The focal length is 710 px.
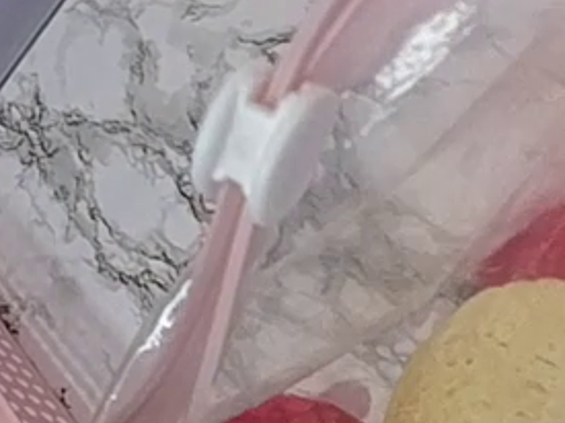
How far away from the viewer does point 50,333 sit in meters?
0.454

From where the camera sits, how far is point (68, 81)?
545mm

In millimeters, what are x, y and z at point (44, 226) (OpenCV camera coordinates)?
(-172, 13, 493)

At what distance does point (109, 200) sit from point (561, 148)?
29.5 cm

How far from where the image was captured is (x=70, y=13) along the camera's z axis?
57.6 centimetres

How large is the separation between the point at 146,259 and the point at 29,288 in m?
0.097

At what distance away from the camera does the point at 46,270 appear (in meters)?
0.477

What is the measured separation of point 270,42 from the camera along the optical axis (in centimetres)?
47.7

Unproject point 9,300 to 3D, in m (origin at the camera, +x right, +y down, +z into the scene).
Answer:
(-0.193, 0.068, 0.479)

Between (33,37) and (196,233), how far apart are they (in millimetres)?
277

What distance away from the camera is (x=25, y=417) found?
0.358 metres

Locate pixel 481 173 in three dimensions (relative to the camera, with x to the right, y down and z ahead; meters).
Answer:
(0.103, -0.017, 0.357)

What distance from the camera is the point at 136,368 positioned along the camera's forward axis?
419mm

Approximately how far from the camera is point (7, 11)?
24.43 inches

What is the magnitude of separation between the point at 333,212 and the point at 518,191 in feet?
0.325

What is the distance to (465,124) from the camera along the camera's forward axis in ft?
1.188
